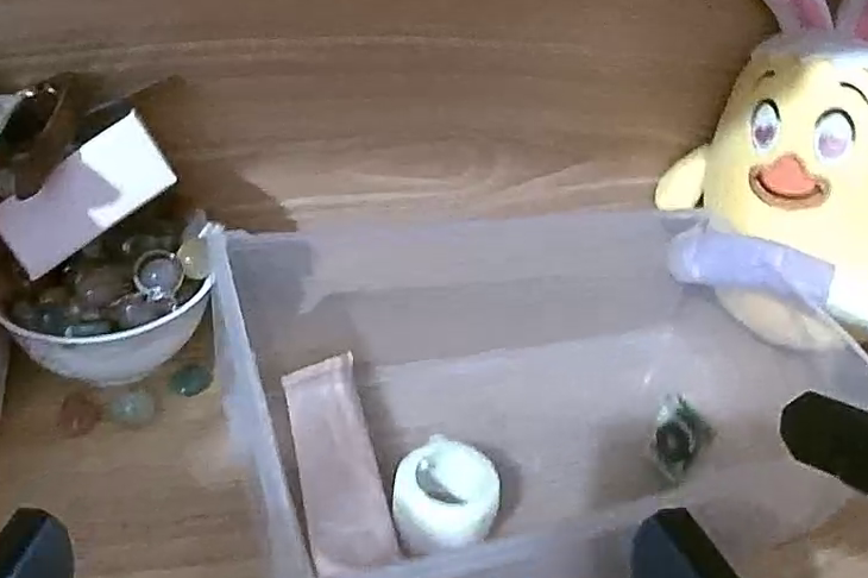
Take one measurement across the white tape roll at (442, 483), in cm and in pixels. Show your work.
Physical size: about 4.0 cm
Edge pixels: (391, 503), (500, 480)
Size in the image = sqrt((500 - 391)^2 + (503 - 480)^2) = 111 px
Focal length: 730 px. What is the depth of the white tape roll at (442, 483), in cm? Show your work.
Depth = focal length * physical size / size in the image = 730 * 4.0 / 111 = 26.3 cm
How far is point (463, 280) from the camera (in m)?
0.329
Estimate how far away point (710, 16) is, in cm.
37.2
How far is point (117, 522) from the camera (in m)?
0.266
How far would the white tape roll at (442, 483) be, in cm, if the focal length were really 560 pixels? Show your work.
Depth = focal length * physical size / size in the image = 560 * 4.0 / 111 = 20.2 cm
